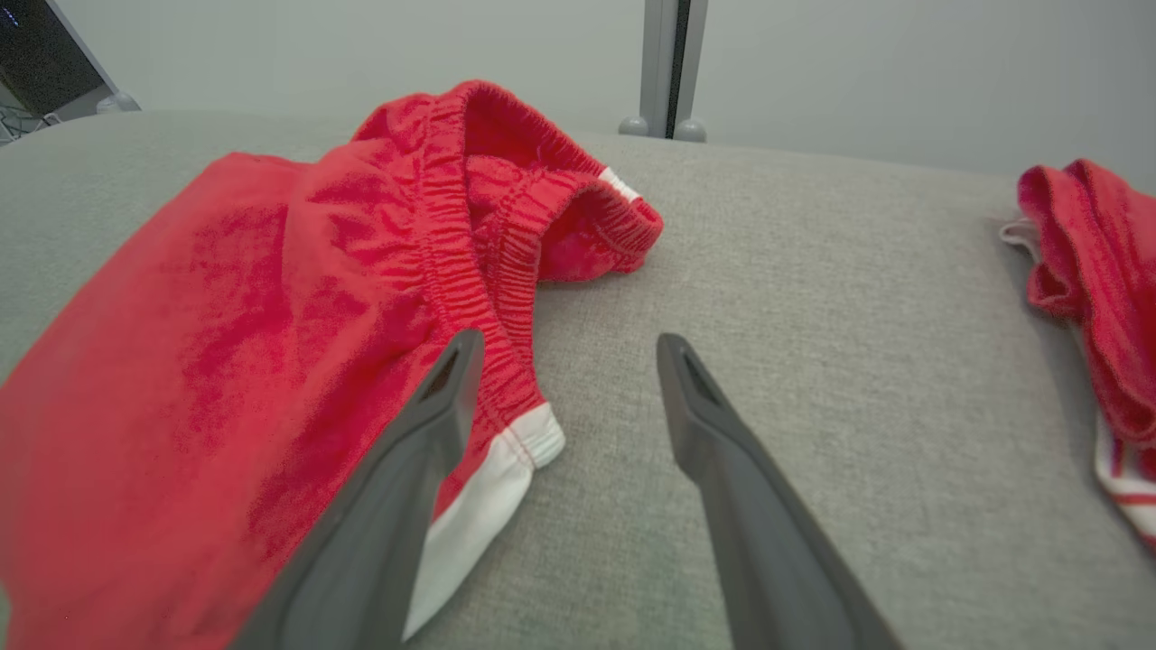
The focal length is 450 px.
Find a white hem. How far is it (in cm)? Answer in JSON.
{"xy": [506, 460], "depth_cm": 12.5}
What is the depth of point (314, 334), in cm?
13.0
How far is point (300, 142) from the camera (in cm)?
31.8
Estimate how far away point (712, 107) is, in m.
0.54
